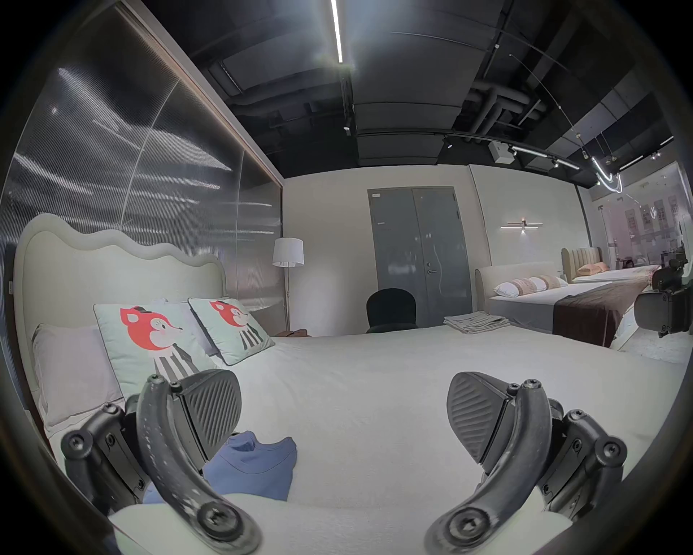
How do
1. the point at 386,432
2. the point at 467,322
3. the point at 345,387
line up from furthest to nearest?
1. the point at 467,322
2. the point at 345,387
3. the point at 386,432

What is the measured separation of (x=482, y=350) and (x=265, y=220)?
2641 mm

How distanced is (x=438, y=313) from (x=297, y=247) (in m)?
2.150

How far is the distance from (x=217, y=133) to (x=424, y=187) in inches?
113.65

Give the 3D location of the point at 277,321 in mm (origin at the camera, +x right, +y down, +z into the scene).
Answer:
(-898, 566, 2504)

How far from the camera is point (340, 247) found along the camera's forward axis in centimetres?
292.0

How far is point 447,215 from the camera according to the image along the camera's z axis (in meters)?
2.850

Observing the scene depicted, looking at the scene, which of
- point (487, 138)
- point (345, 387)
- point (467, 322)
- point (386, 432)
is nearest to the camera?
point (386, 432)

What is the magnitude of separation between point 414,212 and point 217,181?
2.605m

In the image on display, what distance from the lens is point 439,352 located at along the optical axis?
760 millimetres

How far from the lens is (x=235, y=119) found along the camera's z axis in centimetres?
155.9

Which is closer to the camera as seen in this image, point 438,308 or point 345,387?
point 345,387

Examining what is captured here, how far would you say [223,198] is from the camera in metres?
1.590

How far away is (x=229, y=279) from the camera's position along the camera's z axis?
1636mm

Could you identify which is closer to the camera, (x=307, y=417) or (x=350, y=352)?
(x=307, y=417)

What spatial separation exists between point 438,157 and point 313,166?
205.3 cm

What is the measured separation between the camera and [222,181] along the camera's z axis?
156.7 centimetres

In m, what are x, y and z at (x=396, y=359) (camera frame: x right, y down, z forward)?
(0.199, 0.331, 0.767)

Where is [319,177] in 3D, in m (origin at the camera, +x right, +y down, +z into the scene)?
(-0.444, -1.597, 3.036)

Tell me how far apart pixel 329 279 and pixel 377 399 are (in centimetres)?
244.4

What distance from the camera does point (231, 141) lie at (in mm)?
1630

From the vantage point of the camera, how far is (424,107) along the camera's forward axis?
1703 mm
